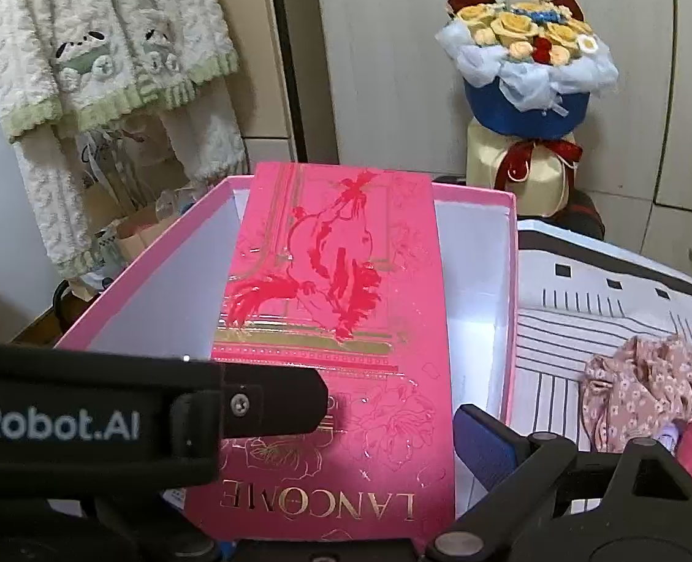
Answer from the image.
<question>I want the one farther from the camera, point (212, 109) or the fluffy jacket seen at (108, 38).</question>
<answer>point (212, 109)</answer>
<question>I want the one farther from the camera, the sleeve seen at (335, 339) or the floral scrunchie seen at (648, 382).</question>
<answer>floral scrunchie</answer>
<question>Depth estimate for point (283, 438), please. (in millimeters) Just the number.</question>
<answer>140</answer>
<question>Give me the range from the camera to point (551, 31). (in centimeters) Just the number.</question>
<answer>51.6</answer>
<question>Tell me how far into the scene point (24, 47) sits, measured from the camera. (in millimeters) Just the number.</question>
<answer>575</answer>
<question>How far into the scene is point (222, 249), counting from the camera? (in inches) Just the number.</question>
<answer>12.8</answer>
